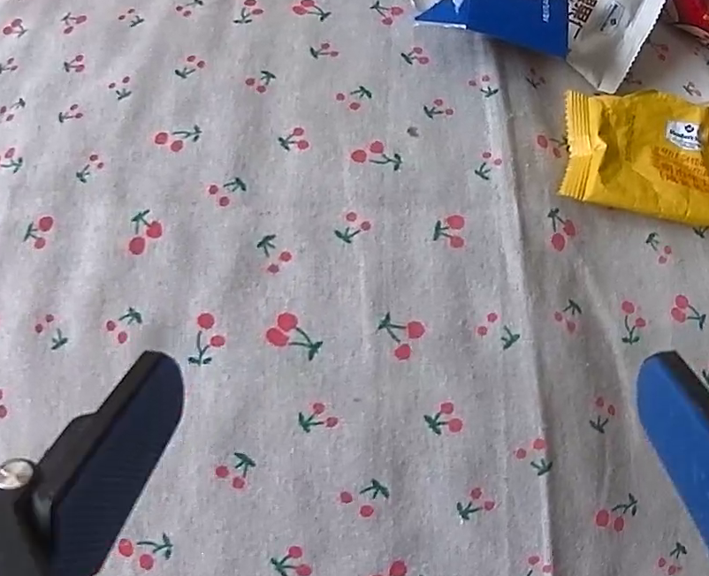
farthest of pixel (445, 160) and pixel (122, 435): Pixel (445, 160)
farthest of pixel (176, 139) and pixel (514, 519): Pixel (176, 139)
line length pixel (176, 139) to pixel (352, 239): 8.2 centimetres
measured distance pixel (122, 435) to pixel (445, 320): 12.1 centimetres
